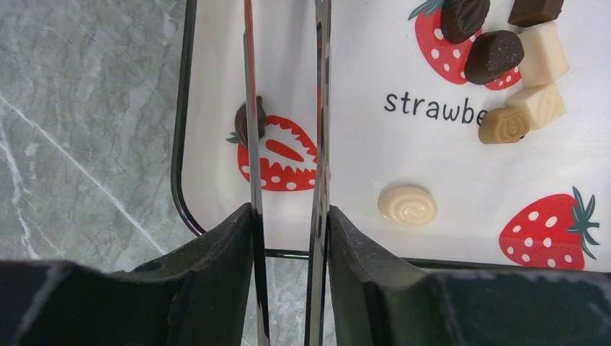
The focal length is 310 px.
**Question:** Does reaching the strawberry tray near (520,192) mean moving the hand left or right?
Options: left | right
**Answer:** right

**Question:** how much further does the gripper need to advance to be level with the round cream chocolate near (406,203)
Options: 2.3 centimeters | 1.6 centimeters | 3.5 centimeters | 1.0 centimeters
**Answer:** 3.5 centimeters

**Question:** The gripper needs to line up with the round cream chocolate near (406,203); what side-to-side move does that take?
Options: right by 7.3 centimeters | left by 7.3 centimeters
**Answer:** right by 7.3 centimeters

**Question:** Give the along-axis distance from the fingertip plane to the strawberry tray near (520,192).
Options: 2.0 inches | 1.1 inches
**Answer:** 2.0 inches

